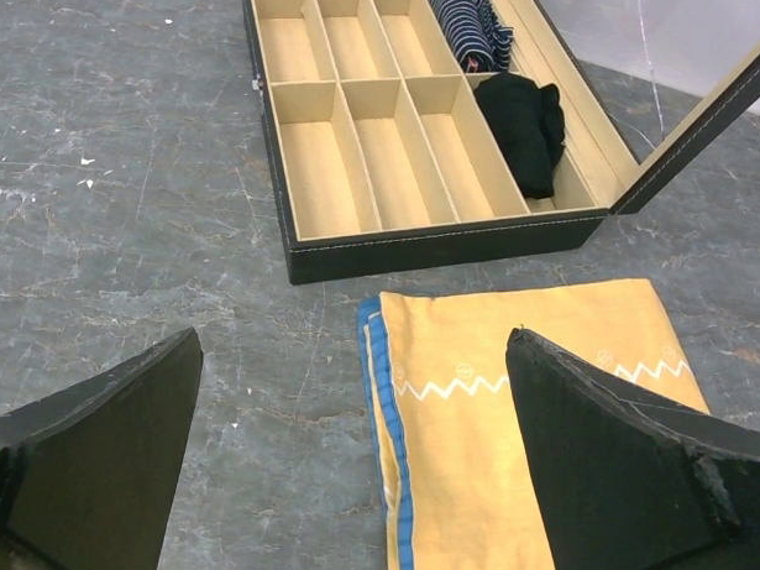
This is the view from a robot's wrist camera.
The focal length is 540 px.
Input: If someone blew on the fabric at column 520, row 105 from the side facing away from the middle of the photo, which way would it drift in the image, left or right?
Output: left
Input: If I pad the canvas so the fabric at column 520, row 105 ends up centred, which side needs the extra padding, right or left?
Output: right
